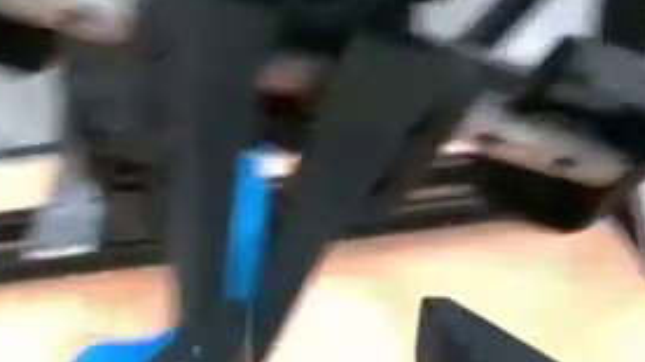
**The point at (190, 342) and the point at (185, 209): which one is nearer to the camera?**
point at (190, 342)

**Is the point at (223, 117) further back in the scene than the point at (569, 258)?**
No

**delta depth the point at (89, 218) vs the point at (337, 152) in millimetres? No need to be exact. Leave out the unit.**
440

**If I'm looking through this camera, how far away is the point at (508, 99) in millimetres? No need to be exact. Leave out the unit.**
186

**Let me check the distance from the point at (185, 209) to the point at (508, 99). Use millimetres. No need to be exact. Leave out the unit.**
85

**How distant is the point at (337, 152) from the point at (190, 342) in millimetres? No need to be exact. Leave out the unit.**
77

